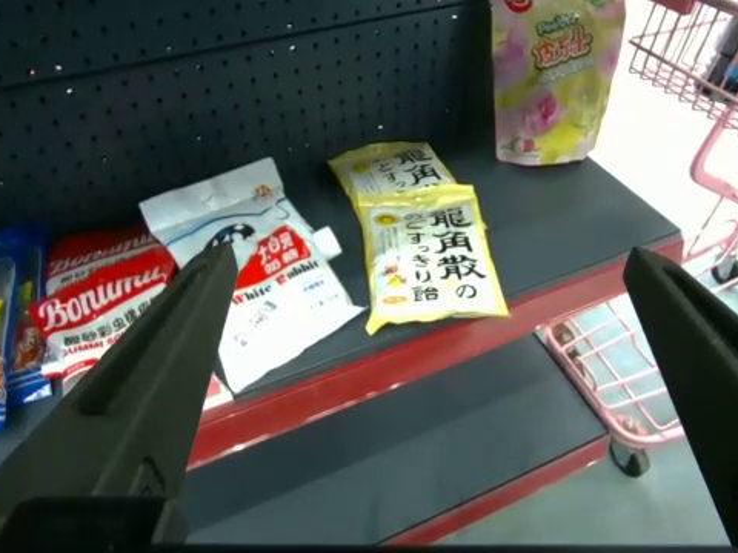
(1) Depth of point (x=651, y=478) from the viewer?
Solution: Maybe 86.5 cm.
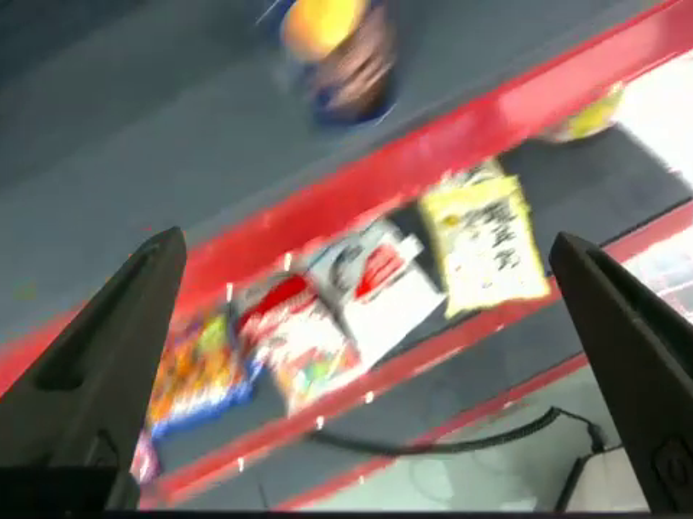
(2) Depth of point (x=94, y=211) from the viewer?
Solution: Maybe 33.8 cm.
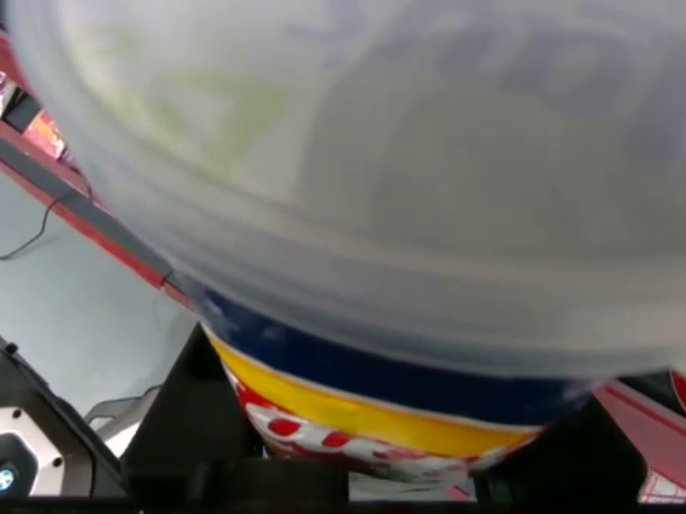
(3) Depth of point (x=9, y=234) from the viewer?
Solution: Maybe 136.7 cm.
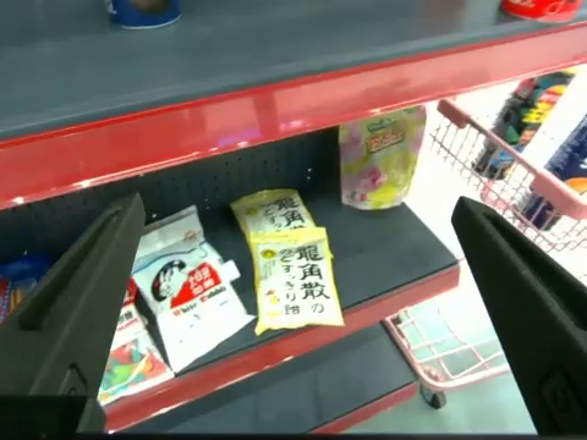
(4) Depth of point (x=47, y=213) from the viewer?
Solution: Maybe 61.5 cm.
